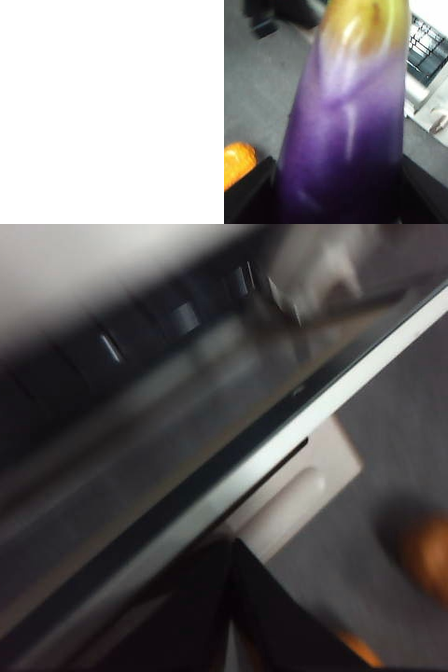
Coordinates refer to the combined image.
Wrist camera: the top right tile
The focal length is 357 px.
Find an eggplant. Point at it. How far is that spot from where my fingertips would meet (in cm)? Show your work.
Where the fingertips would meet: pixel (336, 167), depth ≈ 12.3 cm
Eggplant: pixel (351, 115), depth ≈ 8.8 cm
Ahead = object depth - fingertip depth = 8.8 - 12.3 = -3.5 cm
Right of the fingertips ≈ 0.3 cm
Down from the fingertips ≈ -2.1 cm
Distance = √(ahead² + right² + down²) = √((-3.5)² + 0.3² + (-2.1)²) = 4.1 cm
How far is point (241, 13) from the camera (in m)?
0.575
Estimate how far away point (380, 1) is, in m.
0.095
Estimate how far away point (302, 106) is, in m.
0.093
